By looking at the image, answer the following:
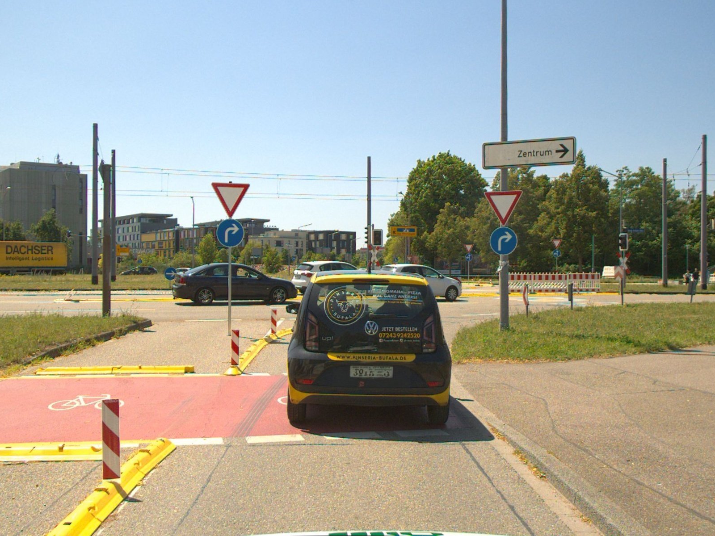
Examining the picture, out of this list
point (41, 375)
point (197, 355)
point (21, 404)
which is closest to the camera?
point (21, 404)

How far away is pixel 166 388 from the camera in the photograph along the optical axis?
8.95m

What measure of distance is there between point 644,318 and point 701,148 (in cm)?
2761

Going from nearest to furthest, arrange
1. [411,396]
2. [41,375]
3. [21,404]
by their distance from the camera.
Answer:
[411,396], [21,404], [41,375]

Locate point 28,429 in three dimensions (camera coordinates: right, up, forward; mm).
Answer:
(-3022, -1414, 6595)

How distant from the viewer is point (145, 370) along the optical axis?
10.4 meters

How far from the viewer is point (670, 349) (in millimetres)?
13889

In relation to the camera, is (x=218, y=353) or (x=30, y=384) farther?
(x=218, y=353)

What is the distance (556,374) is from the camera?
1060cm

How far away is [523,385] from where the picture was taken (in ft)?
31.3

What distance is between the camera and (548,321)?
1765cm

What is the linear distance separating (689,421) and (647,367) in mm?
4316

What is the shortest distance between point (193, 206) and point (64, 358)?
5.22 metres

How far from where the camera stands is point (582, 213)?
68120 mm

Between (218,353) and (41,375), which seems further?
(218,353)

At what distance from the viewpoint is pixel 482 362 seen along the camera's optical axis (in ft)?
38.8

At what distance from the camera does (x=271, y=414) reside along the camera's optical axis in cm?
740

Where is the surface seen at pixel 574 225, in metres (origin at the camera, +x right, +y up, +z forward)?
(20.97, 3.89, 70.05)

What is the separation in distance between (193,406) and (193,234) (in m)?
8.53

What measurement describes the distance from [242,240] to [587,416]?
10.2 meters

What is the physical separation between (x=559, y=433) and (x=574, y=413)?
3.55 ft

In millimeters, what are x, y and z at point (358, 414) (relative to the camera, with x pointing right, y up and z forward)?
(12, -1358, 7004)

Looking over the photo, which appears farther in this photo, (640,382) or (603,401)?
(640,382)
